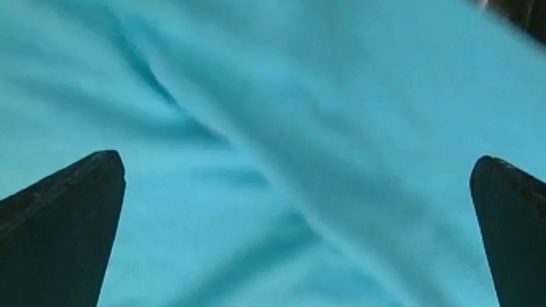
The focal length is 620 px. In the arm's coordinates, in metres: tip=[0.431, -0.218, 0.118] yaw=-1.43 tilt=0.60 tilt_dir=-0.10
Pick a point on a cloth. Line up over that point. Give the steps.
Cloth: pixel (297, 93)
Going straight down, the gripper lands at: (259, 71)
Gap right in the image ≈ 0.015 m
Gap up in the image ≈ -0.009 m
Image right, in the arm's axes = (cos(yaw), sin(yaw)) = (cos(-1.43), sin(-1.43)) = (0.140, -0.990)
Image up, in the arm's axes = (-sin(yaw), cos(yaw)) = (0.990, 0.140)
Move = gap right × image right + gap up × image up = 0.015 × (0.140, -0.990) + (-0.009) × (0.990, 0.140) = (-0.007, -0.016) m
Goal = tip + move = (0.431, -0.218) + (-0.007, -0.016) = (0.424, -0.234) m
Length of the move = √((-0.007)² + (-0.016)²) = 0.017 m
Lined up before the move (within 0.02 m)? 0.017 < 0.02, so yes
